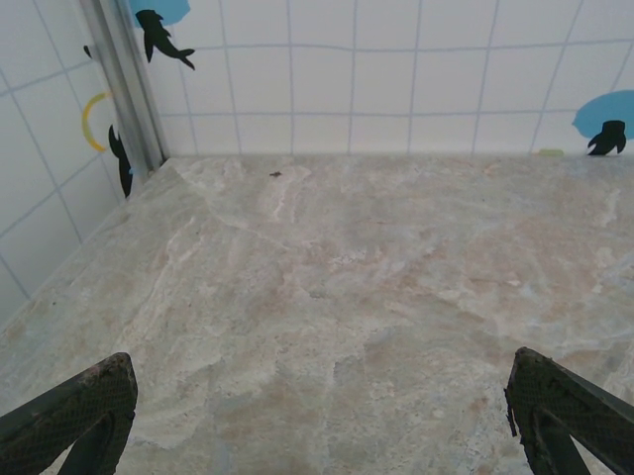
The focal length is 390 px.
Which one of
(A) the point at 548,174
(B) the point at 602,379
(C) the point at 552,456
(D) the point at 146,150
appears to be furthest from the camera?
(D) the point at 146,150

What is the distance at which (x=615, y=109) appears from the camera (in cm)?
44.1

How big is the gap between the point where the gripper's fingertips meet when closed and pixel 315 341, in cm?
15.3

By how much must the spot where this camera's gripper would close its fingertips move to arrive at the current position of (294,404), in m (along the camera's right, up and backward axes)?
(-0.013, -0.058, -0.117)

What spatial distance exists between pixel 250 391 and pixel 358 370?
6.3 cm

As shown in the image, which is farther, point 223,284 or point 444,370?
point 223,284

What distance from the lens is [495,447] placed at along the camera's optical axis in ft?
0.61

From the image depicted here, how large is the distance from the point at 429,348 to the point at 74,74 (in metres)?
0.43

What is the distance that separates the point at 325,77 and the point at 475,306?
0.32 m

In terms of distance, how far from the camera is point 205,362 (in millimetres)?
238

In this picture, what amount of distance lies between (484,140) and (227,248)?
13.68 inches

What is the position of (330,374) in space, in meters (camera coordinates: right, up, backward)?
(0.009, -0.079, -0.226)

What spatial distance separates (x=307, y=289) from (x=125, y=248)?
172 millimetres

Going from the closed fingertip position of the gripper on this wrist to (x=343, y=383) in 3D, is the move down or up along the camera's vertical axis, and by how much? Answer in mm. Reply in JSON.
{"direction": "down", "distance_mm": 49}

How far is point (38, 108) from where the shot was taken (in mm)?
360

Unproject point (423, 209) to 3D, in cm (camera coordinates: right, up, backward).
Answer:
(10.0, 2.8, -36.2)

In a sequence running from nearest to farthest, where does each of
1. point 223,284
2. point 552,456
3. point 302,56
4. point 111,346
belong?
1. point 552,456
2. point 111,346
3. point 223,284
4. point 302,56

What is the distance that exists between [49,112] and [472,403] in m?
0.43

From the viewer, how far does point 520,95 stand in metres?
0.44

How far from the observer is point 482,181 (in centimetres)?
39.6

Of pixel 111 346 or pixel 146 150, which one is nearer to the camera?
pixel 111 346

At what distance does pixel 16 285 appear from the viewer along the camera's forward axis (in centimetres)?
34.3

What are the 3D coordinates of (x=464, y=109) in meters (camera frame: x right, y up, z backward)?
(0.177, 0.155, -0.460)

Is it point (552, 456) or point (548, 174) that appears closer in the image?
point (552, 456)

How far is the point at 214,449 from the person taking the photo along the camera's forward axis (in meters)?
0.20

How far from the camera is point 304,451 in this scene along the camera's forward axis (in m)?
0.19

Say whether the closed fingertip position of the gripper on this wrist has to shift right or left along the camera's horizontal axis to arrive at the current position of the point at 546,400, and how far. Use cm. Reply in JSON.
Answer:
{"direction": "right", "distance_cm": 4.6}
